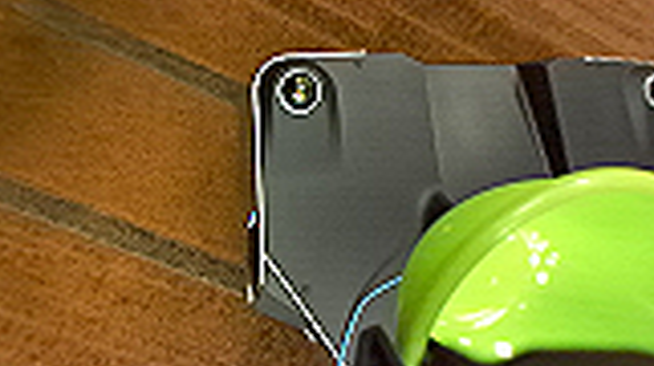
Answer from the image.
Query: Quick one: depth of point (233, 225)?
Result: 69.0 centimeters
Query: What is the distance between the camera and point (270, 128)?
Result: 44.6 centimeters
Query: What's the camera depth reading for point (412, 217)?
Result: 45.0 centimeters
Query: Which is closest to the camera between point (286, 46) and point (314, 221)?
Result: point (314, 221)
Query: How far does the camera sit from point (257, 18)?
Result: 73.7 centimeters
